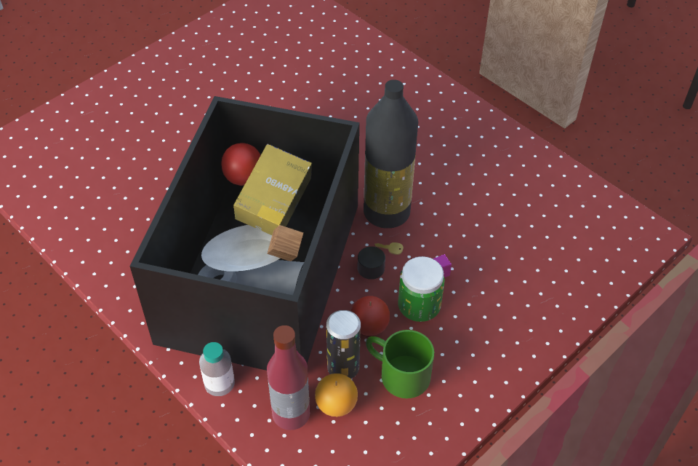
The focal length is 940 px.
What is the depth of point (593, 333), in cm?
158.7
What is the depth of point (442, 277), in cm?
153.8
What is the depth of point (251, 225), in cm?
158.3
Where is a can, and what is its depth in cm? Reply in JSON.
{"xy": [343, 343], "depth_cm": 143.2}
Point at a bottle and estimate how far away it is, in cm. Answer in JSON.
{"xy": [288, 381], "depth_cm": 135.7}
